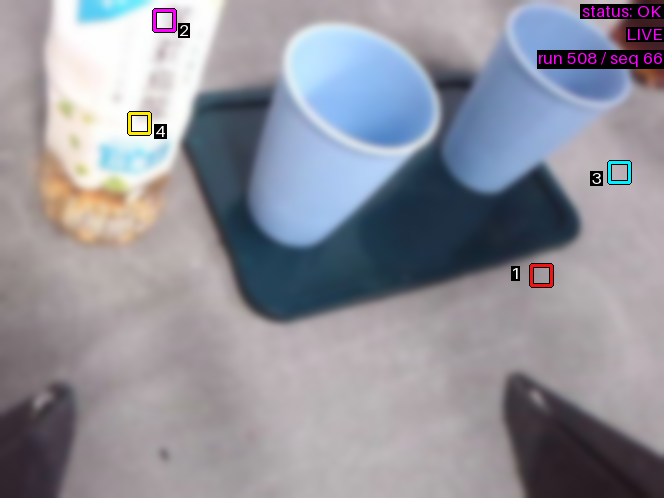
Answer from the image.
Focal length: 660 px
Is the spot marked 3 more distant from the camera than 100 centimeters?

No

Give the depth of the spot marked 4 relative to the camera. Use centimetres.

Approx. 26.7 centimeters

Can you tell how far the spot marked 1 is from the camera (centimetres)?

Approx. 45.4 centimeters

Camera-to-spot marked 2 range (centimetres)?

Approx. 22.8 centimeters

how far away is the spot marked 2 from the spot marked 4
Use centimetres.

Approx. 5.2 centimeters

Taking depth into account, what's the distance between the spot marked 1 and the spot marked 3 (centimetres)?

Approx. 15.0 centimeters

